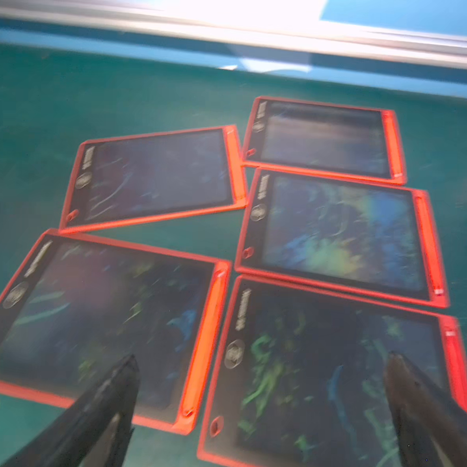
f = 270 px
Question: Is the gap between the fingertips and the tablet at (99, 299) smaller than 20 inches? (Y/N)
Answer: Y

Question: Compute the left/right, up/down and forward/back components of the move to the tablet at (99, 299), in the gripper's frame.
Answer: left 6.8 inches; down 4.2 inches; forward 6.1 inches

